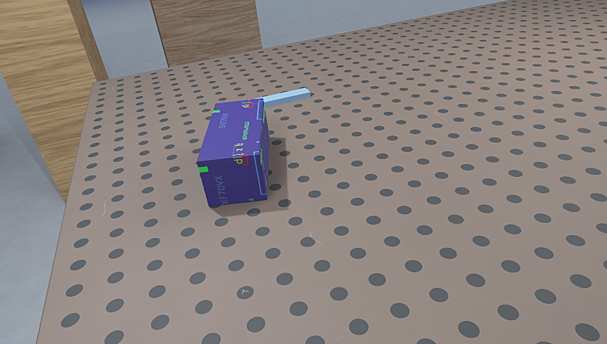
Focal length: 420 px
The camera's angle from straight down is 58 degrees.
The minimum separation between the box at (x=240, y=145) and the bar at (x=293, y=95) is 8.1 cm.
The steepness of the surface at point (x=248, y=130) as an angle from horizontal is 0 degrees.
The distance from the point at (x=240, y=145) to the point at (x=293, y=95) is 20.3 cm.
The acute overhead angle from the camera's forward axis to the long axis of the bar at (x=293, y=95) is 75 degrees.
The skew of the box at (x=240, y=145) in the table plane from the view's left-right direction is 87 degrees.
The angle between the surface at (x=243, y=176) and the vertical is 0 degrees.
